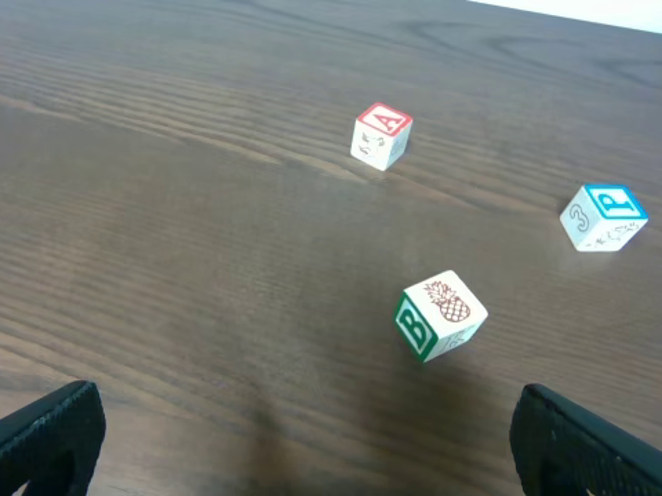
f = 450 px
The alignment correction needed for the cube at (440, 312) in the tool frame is 0.065 metres right and 0.047 metres down.
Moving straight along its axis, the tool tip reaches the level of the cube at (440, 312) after 0.106 metres.
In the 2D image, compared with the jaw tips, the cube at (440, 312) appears higher.
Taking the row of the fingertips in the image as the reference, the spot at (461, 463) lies below it.
